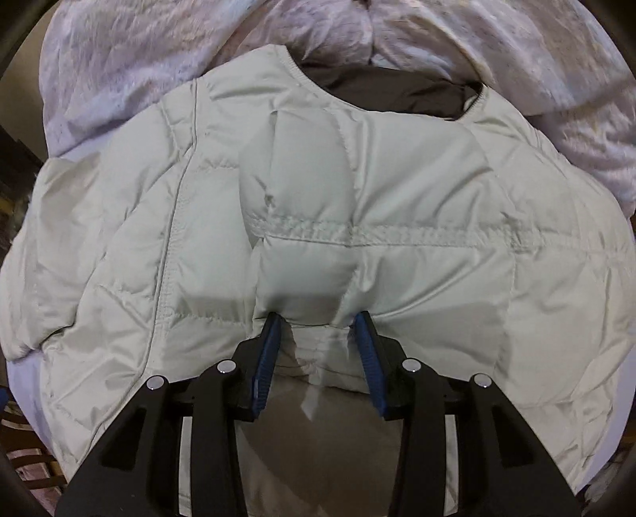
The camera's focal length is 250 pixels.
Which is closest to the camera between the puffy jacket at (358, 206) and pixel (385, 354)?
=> pixel (385, 354)
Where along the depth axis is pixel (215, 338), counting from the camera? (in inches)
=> 5 inches
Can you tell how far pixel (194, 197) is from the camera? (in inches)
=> 6 inches
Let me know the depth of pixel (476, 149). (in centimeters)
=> 13 centimeters
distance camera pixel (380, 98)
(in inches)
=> 7 inches
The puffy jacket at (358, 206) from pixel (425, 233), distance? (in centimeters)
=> 4 centimeters
